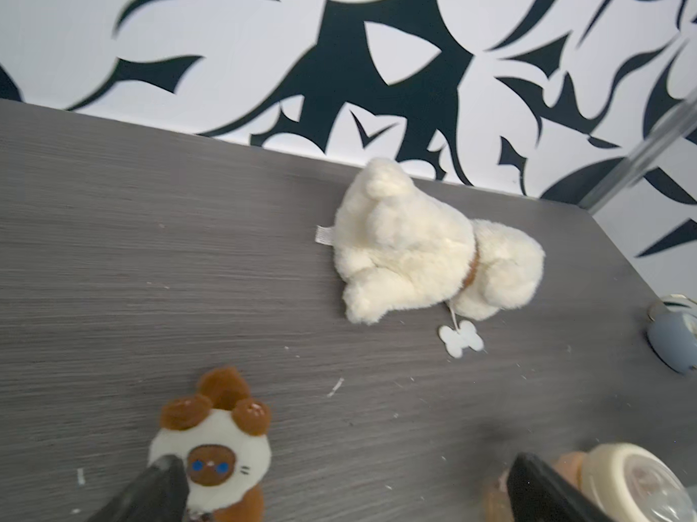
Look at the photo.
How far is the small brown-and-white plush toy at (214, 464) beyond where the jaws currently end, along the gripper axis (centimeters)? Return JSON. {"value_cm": 7.7}
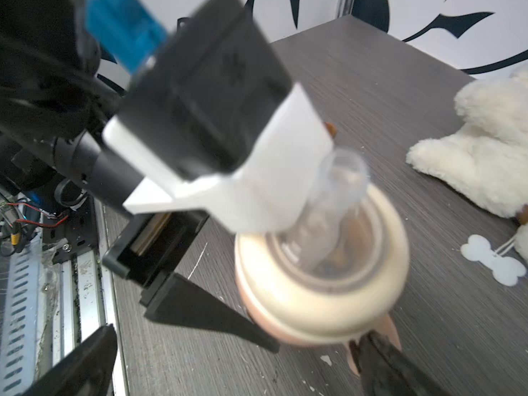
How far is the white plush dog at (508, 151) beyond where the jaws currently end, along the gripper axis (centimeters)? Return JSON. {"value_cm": 19.5}
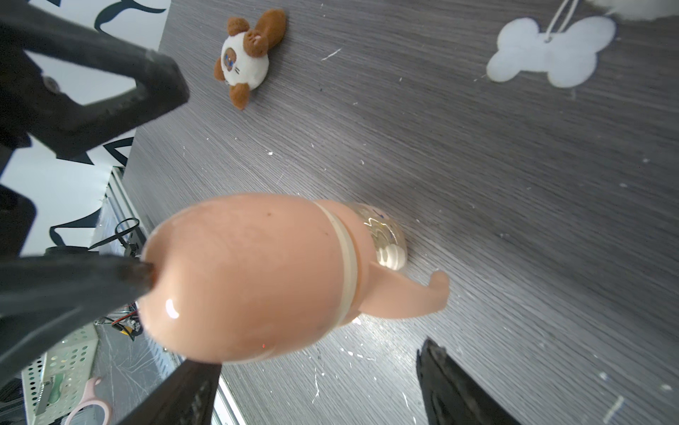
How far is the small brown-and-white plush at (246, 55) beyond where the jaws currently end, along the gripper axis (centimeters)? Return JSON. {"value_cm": 24.8}
